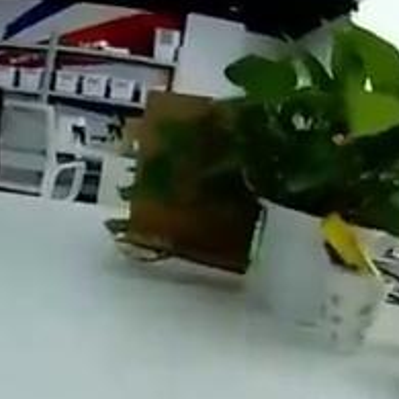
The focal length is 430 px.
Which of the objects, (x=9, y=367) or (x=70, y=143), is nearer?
(x=9, y=367)

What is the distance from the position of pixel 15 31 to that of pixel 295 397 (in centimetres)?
550.7

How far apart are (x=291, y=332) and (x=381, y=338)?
13.1cm

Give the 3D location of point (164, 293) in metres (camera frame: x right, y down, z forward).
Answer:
(-0.040, 0.110, 0.498)

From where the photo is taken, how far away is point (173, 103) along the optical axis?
0.668 meters

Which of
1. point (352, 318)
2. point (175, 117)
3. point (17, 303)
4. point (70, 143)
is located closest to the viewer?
point (17, 303)

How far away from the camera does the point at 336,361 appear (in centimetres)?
39.9

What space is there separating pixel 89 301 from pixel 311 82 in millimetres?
342

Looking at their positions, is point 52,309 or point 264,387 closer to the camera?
point 264,387

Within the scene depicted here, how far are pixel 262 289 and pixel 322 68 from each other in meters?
0.275

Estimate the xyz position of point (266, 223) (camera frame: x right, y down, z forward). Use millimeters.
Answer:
(82, 29, 517)

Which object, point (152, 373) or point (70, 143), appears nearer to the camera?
point (152, 373)

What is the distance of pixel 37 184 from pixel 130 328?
218.1 cm

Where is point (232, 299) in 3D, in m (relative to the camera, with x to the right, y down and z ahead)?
(0.042, 0.122, 0.522)

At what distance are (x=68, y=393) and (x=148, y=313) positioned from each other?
17.2 cm

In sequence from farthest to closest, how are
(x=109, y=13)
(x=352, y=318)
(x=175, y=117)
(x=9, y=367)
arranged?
(x=109, y=13), (x=175, y=117), (x=352, y=318), (x=9, y=367)

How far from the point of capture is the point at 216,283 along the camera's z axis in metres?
0.579

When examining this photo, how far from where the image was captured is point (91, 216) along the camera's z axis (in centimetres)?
85.2

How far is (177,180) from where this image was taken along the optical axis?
66.2cm

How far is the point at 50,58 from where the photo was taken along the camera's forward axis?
15.335ft

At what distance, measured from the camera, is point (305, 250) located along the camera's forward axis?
0.463 metres

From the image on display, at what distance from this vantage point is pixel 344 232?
434mm

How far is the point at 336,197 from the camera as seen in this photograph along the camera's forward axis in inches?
17.55
